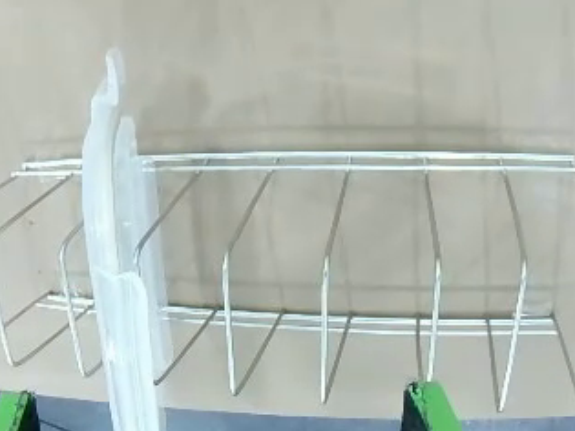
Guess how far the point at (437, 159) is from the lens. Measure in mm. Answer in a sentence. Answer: From where the picture was taken, the point at (437, 159) is about 317 mm away.
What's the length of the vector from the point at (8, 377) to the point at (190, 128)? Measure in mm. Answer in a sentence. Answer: Measured in 3D, the distance from the point at (8, 377) to the point at (190, 128) is 233 mm.
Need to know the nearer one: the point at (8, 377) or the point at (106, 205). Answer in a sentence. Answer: Between the point at (106, 205) and the point at (8, 377), the nearer to the camera turns out to be the point at (106, 205).
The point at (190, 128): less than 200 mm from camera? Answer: no
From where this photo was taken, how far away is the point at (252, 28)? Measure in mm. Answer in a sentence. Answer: The distance between the lens and the point at (252, 28) is 309 mm.
